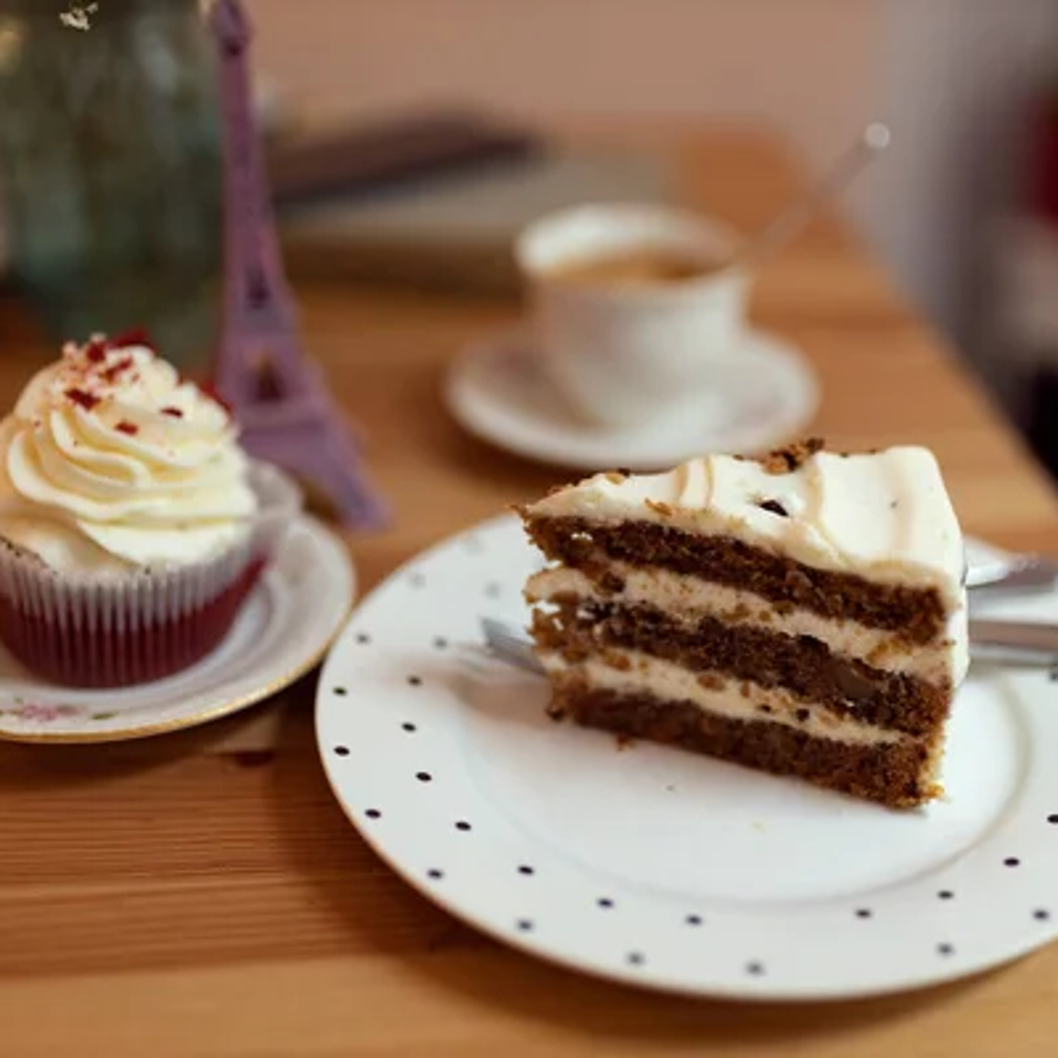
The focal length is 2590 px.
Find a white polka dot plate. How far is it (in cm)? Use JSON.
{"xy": [723, 826], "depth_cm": 62.6}
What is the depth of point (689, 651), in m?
0.665
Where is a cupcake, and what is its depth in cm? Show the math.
Position in the image: (120, 519)
Edge pixels: (109, 686), (130, 342)
Size in pixels = √((130 - 109)² + (686 - 342)²) = 345 px
Physical size ≈ 8.7 cm
Depth = focal length · physical size / size in pixels = 2590 · 8.7 / 345 = 65.3 cm
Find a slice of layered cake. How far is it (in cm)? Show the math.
Position in the image: (760, 612)
Edge pixels: (538, 575), (966, 644)
Size in pixels = √((966 - 538)² + (644 - 575)²) = 434 px
Physical size ≈ 11.0 cm
Depth = focal length · physical size / size in pixels = 2590 · 11.0 / 434 = 65.6 cm
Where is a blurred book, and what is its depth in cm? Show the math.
Position in the image: (458, 220)
Edge pixels: (286, 260), (670, 173)
Size in pixels = √((670 - 286)² + (260 - 173)²) = 394 px
Physical size ≈ 14.0 cm
Depth = focal length · physical size / size in pixels = 2590 · 14.0 / 394 = 92.0 cm
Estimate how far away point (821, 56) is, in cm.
121.3
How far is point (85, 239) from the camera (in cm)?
83.3
